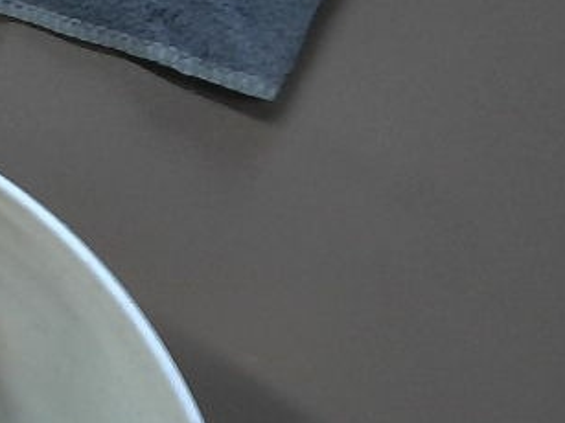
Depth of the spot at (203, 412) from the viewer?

0.254 meters

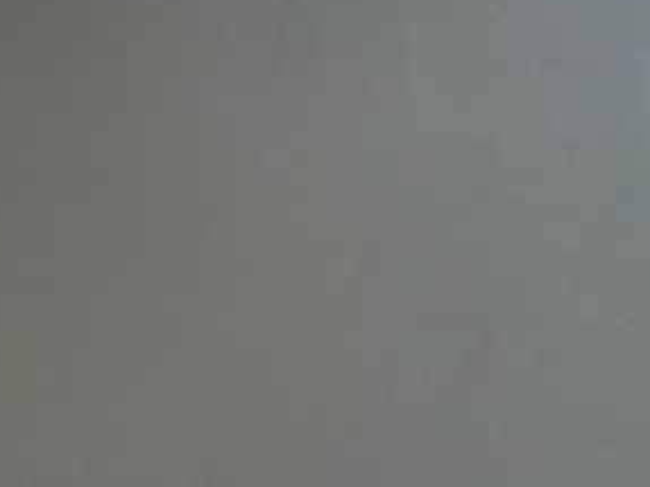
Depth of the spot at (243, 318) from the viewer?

0.344 meters

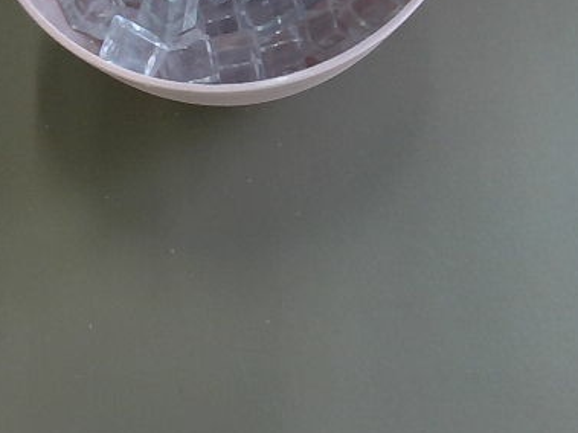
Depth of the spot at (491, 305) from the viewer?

0.347 meters

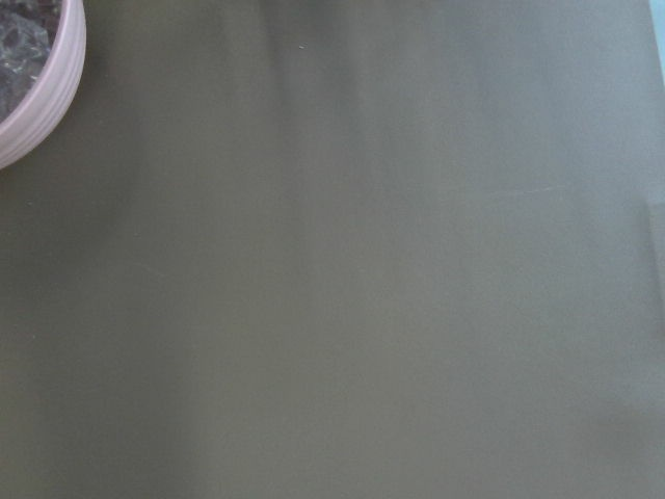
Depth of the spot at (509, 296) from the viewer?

0.346 meters

